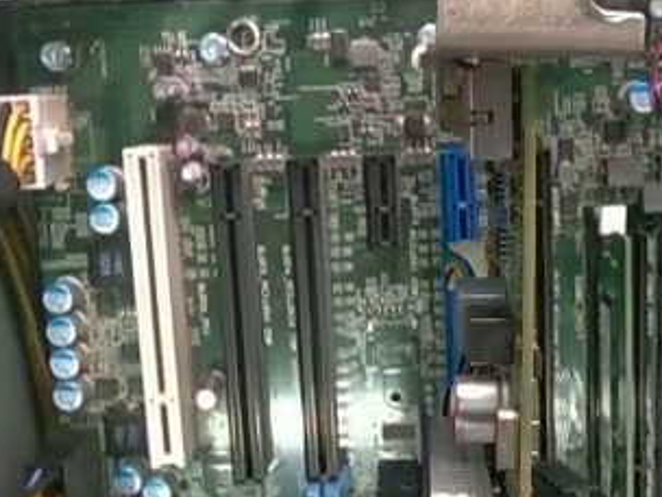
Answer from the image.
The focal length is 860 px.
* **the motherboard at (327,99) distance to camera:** 23.3 centimetres
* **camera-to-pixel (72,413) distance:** 25.1 centimetres
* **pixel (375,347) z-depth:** 24.3 centimetres
